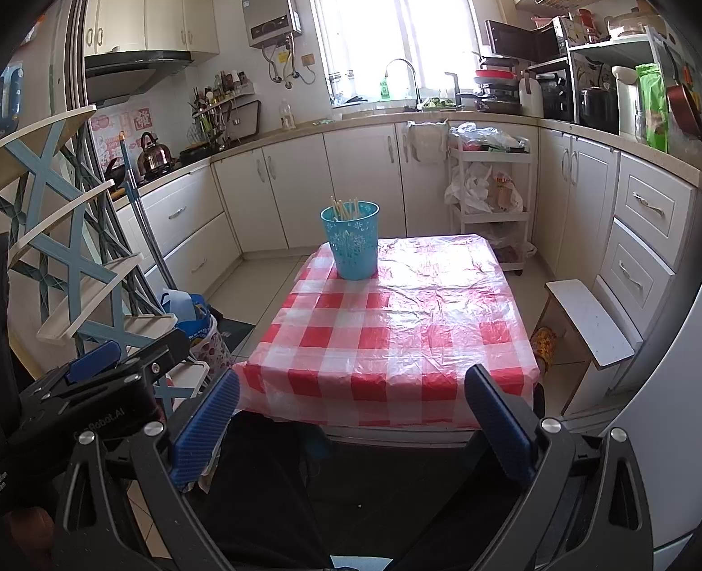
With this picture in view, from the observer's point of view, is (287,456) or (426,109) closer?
(287,456)

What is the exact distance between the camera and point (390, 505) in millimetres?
547

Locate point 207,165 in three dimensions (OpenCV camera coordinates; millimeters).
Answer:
(-885, -744, 1425)

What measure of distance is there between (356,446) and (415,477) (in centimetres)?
20.0

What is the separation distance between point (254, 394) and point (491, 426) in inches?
19.59

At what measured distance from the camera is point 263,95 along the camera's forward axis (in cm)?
161.7

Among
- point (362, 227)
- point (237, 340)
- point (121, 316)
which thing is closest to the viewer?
point (121, 316)

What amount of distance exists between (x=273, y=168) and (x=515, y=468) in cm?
163.1

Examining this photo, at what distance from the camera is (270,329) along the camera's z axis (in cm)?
55.2

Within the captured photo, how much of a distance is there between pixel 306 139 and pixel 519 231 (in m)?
1.184

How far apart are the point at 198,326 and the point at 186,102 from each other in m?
1.910

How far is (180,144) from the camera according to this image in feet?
5.494

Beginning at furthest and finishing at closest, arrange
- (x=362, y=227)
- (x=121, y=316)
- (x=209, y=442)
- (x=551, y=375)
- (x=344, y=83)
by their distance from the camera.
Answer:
(x=344, y=83), (x=551, y=375), (x=362, y=227), (x=121, y=316), (x=209, y=442)

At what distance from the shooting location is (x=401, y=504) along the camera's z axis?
54.3 cm

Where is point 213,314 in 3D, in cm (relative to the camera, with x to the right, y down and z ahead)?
(-59.5, 12.3, 108.9)

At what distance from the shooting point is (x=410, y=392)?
396 mm

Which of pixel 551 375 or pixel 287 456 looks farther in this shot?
pixel 551 375

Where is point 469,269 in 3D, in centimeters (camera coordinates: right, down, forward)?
(28.6, -4.1, 62.5)

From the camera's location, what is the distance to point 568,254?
922 millimetres

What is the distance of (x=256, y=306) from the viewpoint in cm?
140.3

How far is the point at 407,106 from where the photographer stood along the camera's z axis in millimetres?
1417

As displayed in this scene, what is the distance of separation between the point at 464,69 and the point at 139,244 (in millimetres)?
2203

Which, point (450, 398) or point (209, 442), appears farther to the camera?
point (450, 398)
